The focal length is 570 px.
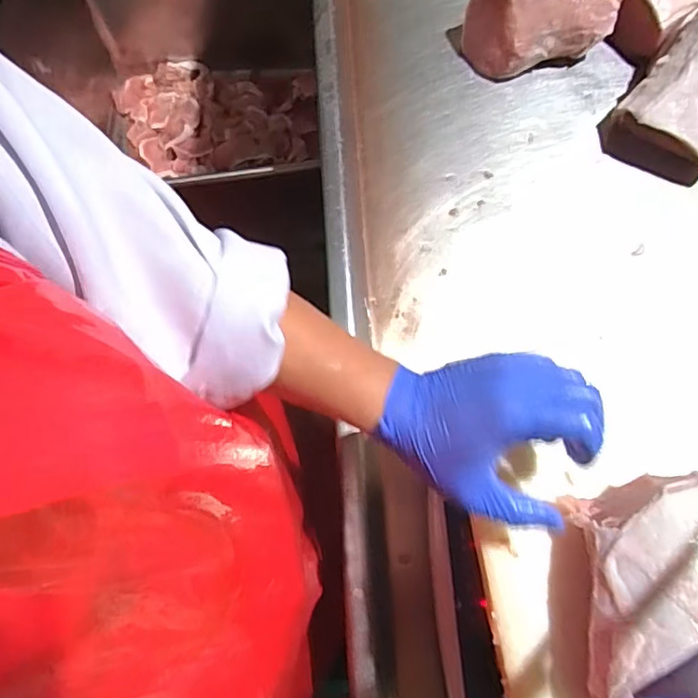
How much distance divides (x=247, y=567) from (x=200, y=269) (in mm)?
172

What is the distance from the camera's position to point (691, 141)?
2.072 ft

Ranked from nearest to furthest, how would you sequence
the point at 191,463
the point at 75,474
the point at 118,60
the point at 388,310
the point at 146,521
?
the point at 75,474 < the point at 146,521 < the point at 191,463 < the point at 388,310 < the point at 118,60

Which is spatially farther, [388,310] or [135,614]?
[388,310]

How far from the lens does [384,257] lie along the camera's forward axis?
0.654 meters

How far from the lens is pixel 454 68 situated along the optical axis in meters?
0.725

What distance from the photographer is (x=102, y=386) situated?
228 mm

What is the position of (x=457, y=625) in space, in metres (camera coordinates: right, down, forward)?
(0.093, 0.237, 0.497)

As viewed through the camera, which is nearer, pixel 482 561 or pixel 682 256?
pixel 482 561

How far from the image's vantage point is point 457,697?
0.491 metres

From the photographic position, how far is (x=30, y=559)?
0.621 feet

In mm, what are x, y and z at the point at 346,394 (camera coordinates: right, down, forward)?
(-2, 29, 363)

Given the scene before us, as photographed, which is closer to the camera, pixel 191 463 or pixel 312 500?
pixel 191 463

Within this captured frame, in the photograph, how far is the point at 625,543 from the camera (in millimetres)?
348

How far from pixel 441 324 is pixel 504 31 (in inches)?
14.22

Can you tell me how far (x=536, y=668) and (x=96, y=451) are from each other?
313 mm

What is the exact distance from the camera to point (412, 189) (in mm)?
679

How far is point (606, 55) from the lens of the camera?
726mm

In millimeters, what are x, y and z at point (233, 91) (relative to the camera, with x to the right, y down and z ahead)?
(-296, -659, 1435)

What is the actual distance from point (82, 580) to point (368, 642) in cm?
37.5

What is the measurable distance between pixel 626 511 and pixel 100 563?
0.997 feet

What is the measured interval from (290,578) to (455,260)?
41.2 cm

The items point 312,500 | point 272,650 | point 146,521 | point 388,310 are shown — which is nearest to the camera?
point 146,521
